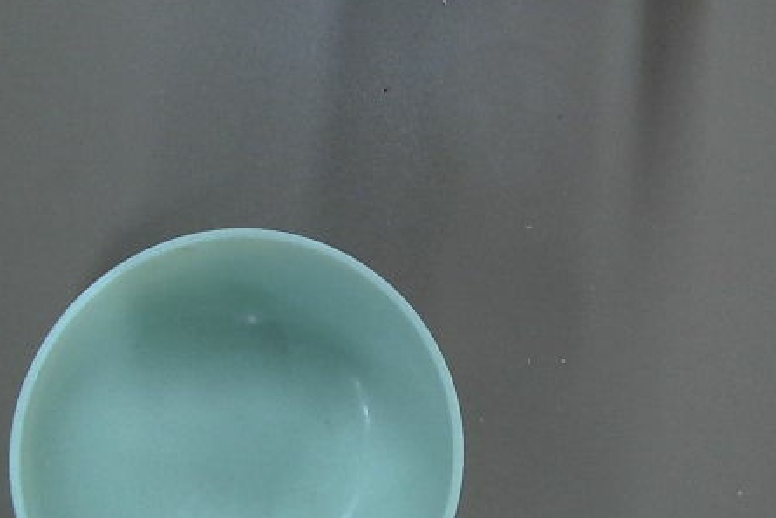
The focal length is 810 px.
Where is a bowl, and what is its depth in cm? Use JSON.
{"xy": [236, 459], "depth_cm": 29.1}
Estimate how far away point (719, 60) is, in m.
0.33
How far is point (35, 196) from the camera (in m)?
0.30
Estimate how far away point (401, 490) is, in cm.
26.8
